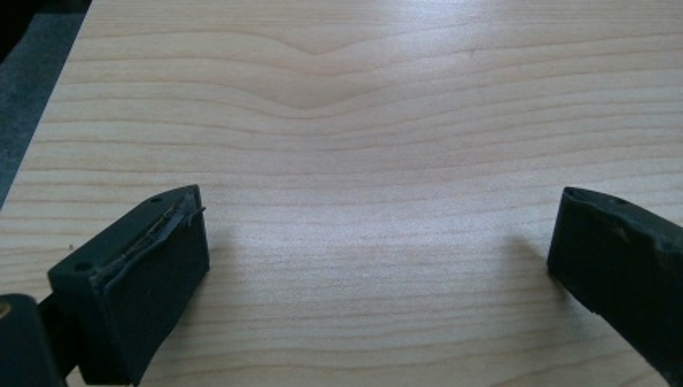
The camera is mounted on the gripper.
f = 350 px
**Give the depth of point column 100, row 58 relative to the camera. [millimetres]**
170 mm

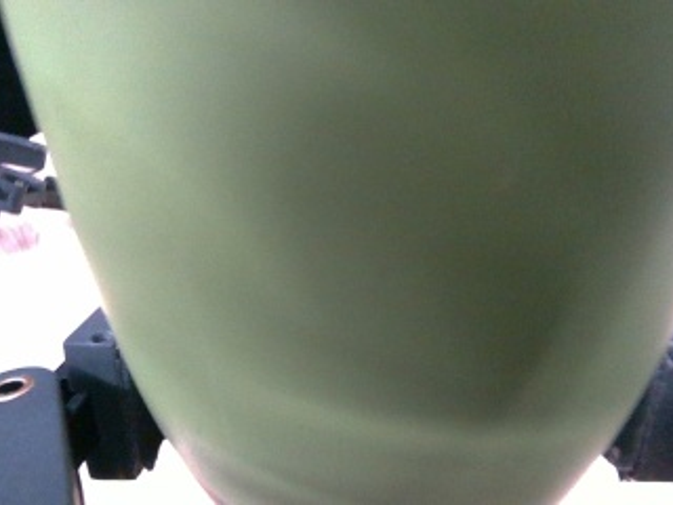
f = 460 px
**Give the depth of point column 55, row 312 relative to the camera. [millimetres]**
291 mm

